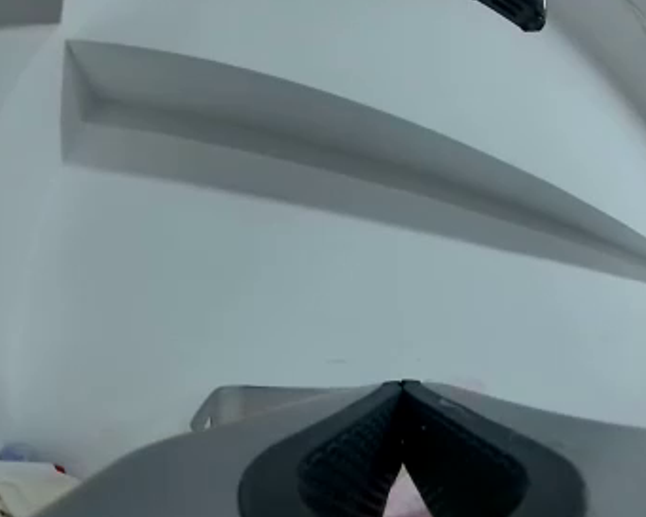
For this image, determine the depth of the spot at pixel <645, 247>. Answer: 0.819 metres
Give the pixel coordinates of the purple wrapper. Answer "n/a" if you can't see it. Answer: n/a
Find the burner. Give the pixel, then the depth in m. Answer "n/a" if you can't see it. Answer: n/a
which one is more distant the spot at pixel <643, 336> or the white wall seen at <258, 275>
Answer "n/a" if you can't see it. Answer: The spot at pixel <643, 336>
Need depth of the spot at pixel <565, 57> from the camera. Answer: 0.840 metres
